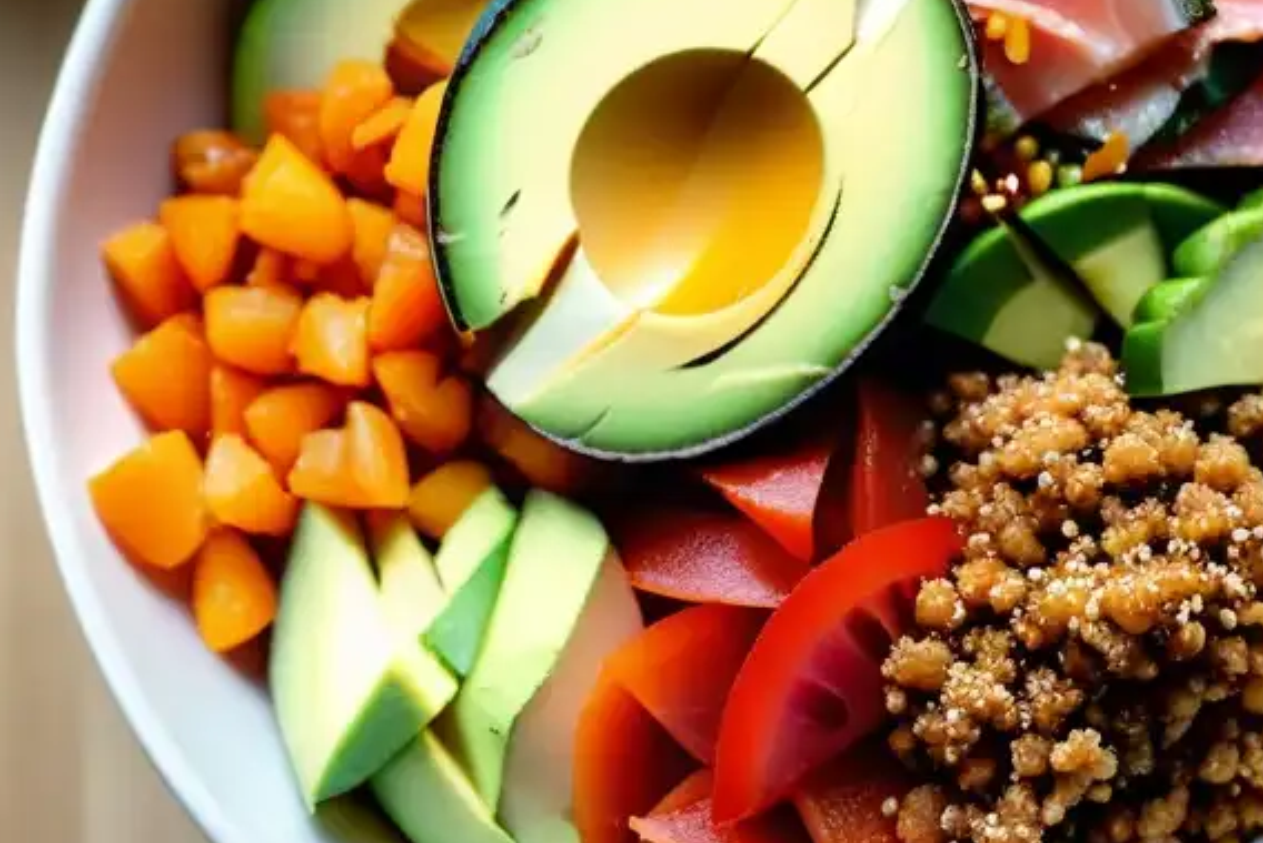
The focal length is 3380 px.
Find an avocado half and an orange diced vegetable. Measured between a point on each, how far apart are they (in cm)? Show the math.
Avocado half: at (699, 159), depth ~ 50.8 cm
Orange diced vegetable: at (154, 501), depth ~ 49.7 cm
Difference in the image plane ~ 9.4 cm
Depth difference = 50.8 - 49.7 = 1.1 cm
Total distance = sqrt(difference in the image plane**2 + depth difference**2) = sqrt(9.4**2 + 1.1**2) = 9.5 cm
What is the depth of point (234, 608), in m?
0.500
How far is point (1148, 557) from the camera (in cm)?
46.7
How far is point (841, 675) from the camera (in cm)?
48.1
